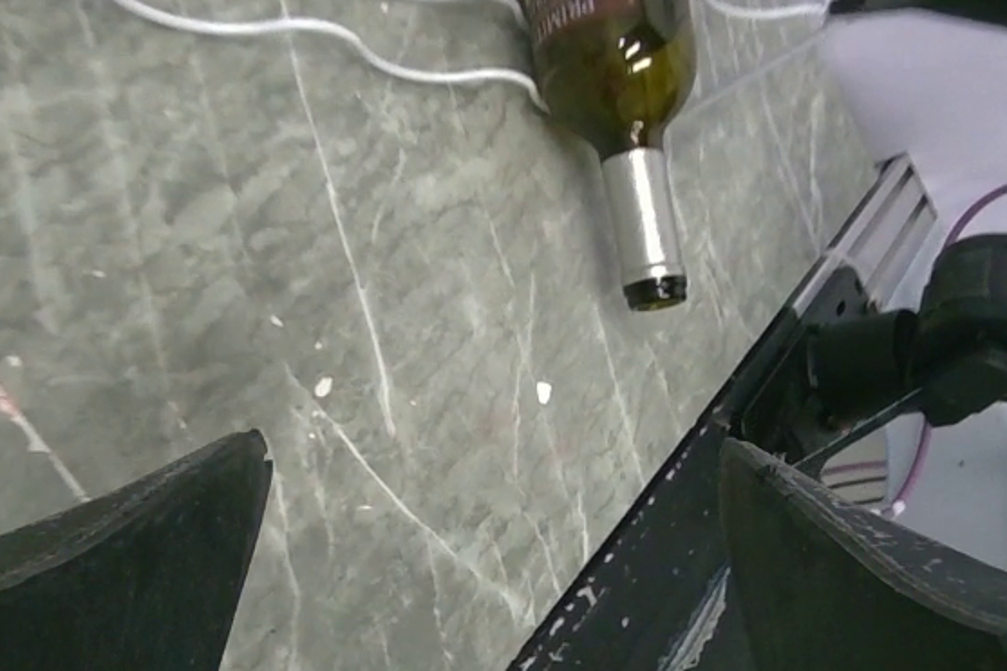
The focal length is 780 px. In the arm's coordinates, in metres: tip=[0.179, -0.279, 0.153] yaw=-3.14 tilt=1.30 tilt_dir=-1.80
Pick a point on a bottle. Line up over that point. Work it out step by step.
Bottle: at (606, 9)
Spot straight below the gripper: (225, 523)
Offset right in the image ~ 0.103 m
Offset up in the image ~ 0.216 m
Image right, in the arm's axes = (cos(yaw), sin(yaw)) = (cos(-3.14), sin(-3.14)) = (-1.000, -0.002)
Image up, in the arm's axes = (-sin(yaw), cos(yaw)) = (0.002, -1.000)
Move = offset right * image right + offset up * image up = 0.103 * (-1.000, -0.002) + 0.216 * (0.002, -1.000) = (-0.103, -0.216) m
Target = tip + move = (0.179, -0.279) + (-0.103, -0.216) = (0.076, -0.495) m
Length of the move = sqrt((-0.103)**2 + (-0.216)**2) = 0.239 m
Lined up before the move (within 0.02 m)? 0.239 >= 0.02, so no
